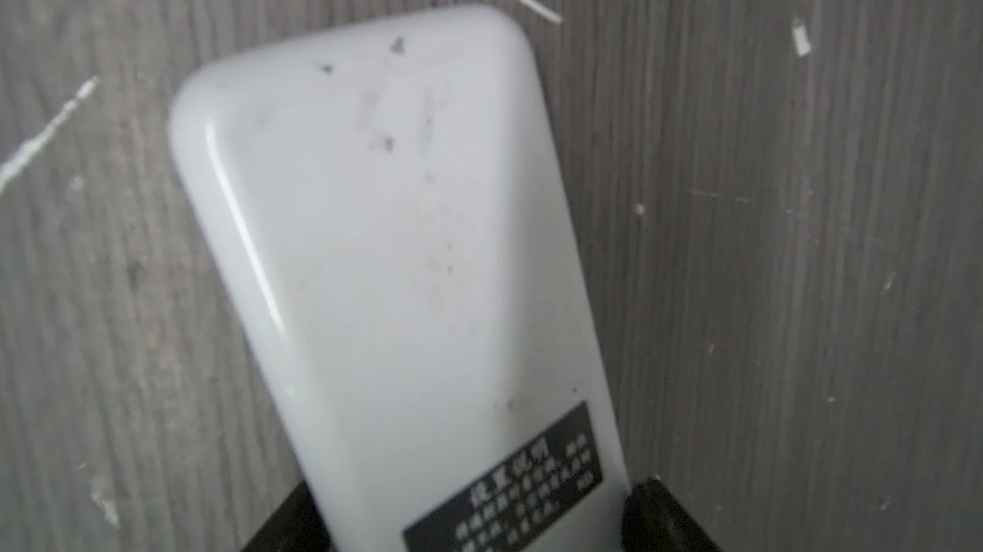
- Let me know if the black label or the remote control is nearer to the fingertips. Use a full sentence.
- Considering the black label and the remote control, the one nearest the gripper tips turns out to be the black label.
